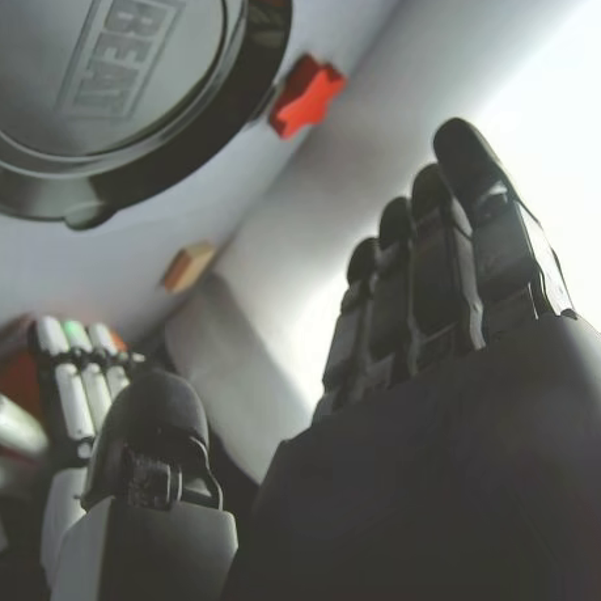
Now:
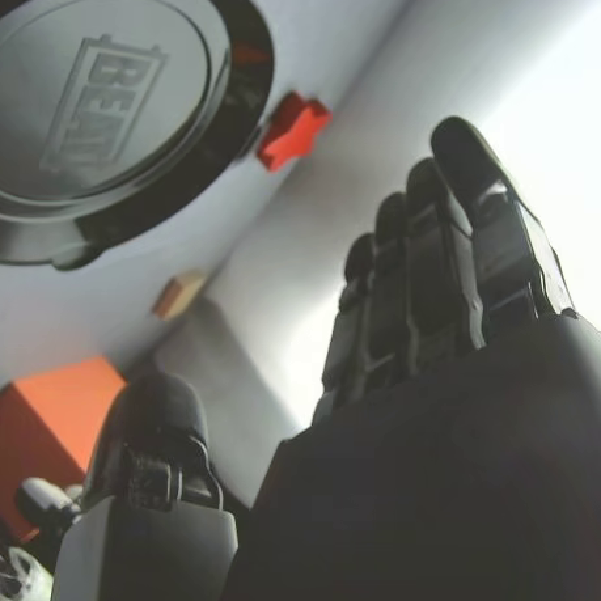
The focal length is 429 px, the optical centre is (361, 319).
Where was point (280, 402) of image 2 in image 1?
[288, 377]
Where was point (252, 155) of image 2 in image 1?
[264, 118]
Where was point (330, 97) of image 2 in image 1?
[345, 62]
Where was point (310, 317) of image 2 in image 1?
[321, 292]
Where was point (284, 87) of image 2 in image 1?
[299, 47]
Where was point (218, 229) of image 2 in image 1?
[228, 199]
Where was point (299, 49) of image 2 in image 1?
[315, 7]
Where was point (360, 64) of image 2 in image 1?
[376, 28]
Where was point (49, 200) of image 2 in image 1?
[62, 156]
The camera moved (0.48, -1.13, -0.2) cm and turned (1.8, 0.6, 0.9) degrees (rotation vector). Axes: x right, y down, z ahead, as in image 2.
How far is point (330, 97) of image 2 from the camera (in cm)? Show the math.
Match in image 1: (345, 62)
Lens distortion: small
With the camera's turn undone = (345, 62) rotated by (-1.8, -0.6, -0.9) degrees = (337, 80)
Disparity in y = 80 - 97 = -17 px
Pixels from centre = 80 - 319 = -239 px
Depth = (focal length * move down - pixels from centre * move ahead) / disparity = (429 * (-1.13) - (-239) * (-0.2)) / (-17) = (-484.77 - 47.8) / (-17) = -532.57 / (-17) = 31.3 cm
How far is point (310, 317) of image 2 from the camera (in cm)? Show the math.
Match in image 1: (321, 292)
Lens distortion: small
With the camera's turn undone = (321, 292) rotated by (-1.8, -0.6, -0.9) degrees = (316, 306)
Disparity in y = 306 - 317 = -11 px
Pixels from centre = 306 - 319 = -13 px
Depth = (focal length * move down - pixels from centre * move ahead) / disparity = (429 * (-1.13) - (-13) * (-0.2)) / (-11) = (-484.77 - 2.6) / (-11) = -487.37 / (-11) = 44.3 cm
